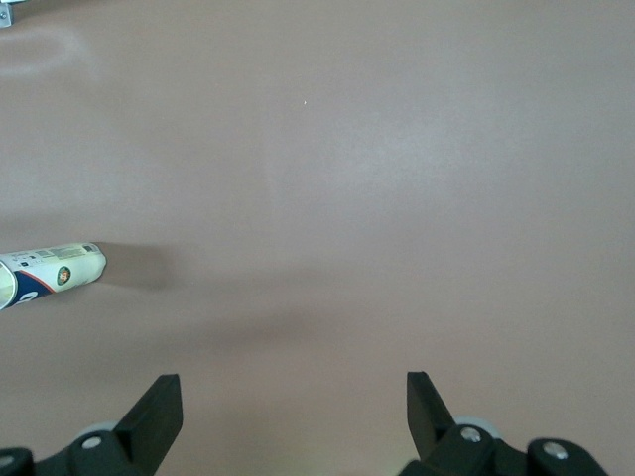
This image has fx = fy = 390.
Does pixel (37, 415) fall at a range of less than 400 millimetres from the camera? No
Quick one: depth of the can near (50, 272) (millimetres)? About 551 millimetres
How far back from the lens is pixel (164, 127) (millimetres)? About 664 millimetres
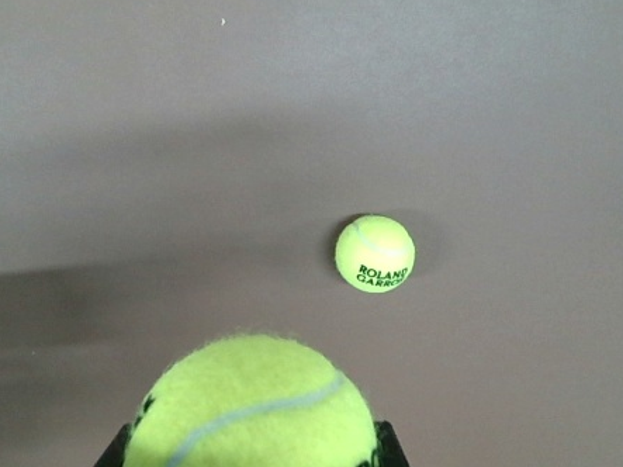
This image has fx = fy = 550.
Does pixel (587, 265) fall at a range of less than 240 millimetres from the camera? No
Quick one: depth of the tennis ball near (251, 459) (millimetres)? About 115 millimetres
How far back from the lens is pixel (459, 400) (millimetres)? About 553 millimetres
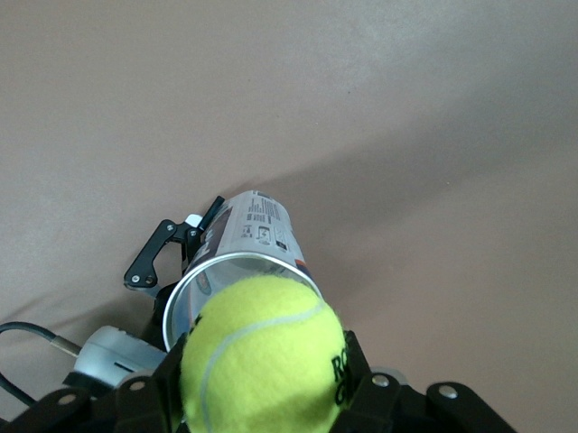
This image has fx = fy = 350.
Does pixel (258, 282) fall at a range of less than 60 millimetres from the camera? No
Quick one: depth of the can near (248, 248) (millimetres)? About 167 millimetres
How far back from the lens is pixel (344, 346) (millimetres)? About 132 millimetres
